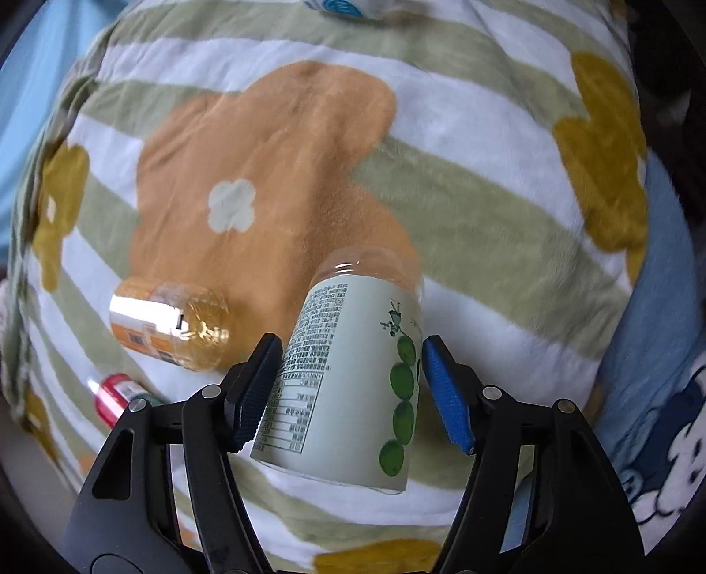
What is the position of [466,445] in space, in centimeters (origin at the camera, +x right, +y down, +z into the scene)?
(3.5, 5.1, 6.6)

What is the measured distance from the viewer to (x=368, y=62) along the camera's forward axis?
0.547 ft

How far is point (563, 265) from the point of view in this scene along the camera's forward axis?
0.14 m

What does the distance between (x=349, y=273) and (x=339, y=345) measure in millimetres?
34

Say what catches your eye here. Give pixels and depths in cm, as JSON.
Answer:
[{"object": "striped flower blanket", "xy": [463, 146], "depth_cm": 15.4}, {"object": "orange-labelled cup", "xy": [168, 327], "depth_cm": 13.7}]

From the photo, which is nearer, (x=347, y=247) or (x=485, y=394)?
(x=485, y=394)

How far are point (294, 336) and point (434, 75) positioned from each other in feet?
0.66

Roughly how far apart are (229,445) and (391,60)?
253mm

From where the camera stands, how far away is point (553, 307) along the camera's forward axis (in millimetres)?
146

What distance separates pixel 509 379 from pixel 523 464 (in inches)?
3.75

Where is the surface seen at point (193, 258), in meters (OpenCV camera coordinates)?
(-0.124, -0.014, 0.187)

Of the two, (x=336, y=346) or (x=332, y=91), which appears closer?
(x=336, y=346)

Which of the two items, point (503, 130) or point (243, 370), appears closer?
point (243, 370)

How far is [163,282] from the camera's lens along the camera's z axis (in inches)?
6.10

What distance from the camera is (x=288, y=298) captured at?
0.574ft

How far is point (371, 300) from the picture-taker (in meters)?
0.11

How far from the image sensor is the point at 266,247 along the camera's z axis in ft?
0.58

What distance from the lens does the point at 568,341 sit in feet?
0.49
